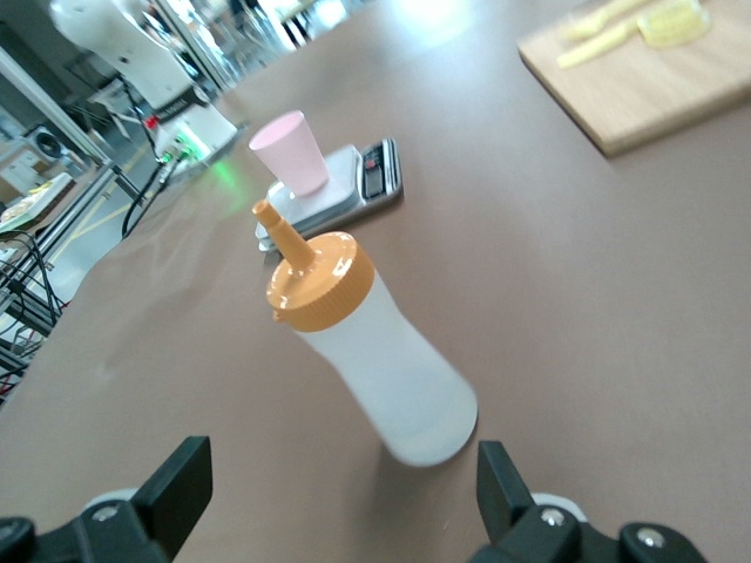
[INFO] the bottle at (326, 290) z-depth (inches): 8
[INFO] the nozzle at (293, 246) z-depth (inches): 9
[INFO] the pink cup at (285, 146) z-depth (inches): 21
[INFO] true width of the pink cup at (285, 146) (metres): 0.07
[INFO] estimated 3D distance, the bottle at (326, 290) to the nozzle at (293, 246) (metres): 0.03
